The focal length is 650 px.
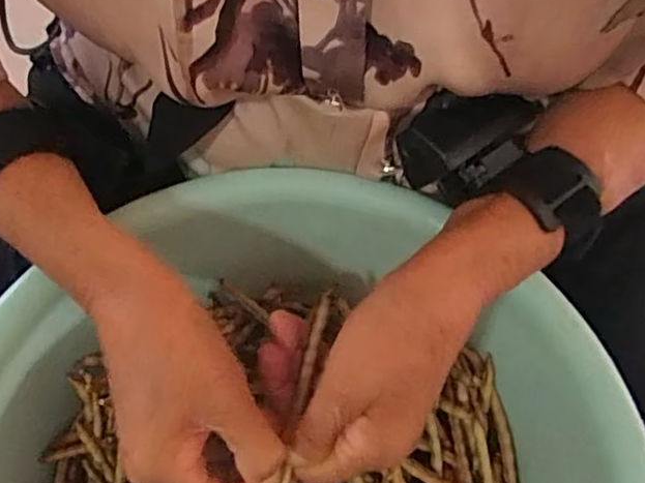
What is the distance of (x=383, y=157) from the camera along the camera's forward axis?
328mm

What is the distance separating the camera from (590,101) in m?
0.314

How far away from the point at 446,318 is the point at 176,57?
0.151 m

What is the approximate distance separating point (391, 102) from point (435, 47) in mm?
36

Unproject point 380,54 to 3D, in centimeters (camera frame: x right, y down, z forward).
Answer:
(2.3, -7.7, 26.8)

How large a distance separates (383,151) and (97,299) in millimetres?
154

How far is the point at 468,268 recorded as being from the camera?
27.5cm

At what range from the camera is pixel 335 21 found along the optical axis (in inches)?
10.20

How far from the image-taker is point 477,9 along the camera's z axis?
9.80 inches

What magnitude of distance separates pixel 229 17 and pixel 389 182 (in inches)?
5.19

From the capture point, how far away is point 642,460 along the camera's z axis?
0.962ft

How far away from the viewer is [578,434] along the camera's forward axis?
0.317 m

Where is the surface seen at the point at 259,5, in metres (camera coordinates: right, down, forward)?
(-0.025, -0.094, 0.256)

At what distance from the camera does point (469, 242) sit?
0.281 m

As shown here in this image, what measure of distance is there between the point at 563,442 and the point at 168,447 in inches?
7.70

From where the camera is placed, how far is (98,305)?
0.897 ft

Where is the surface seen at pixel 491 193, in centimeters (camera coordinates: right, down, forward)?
(7.8, -2.2, 30.4)

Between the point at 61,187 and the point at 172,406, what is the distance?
0.107 meters
